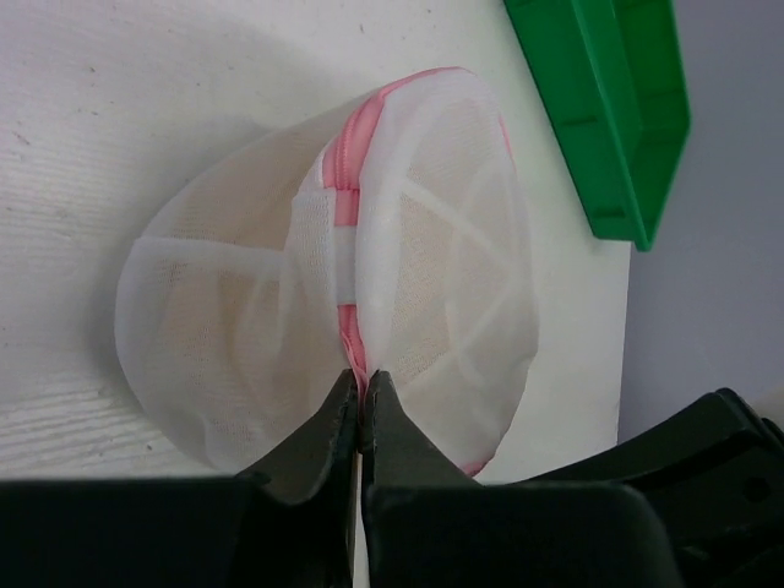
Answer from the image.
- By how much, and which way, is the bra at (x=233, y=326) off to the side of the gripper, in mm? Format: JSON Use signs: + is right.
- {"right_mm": -52}
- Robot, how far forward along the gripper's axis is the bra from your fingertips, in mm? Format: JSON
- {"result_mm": 28}
